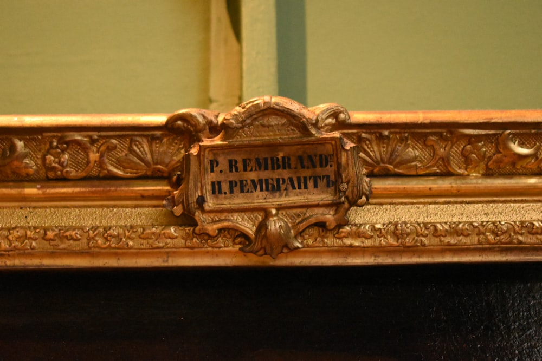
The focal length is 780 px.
Would the carved scroll ornament at [268, 171] make it through a 10 inches-wide passage? (yes/no) Yes
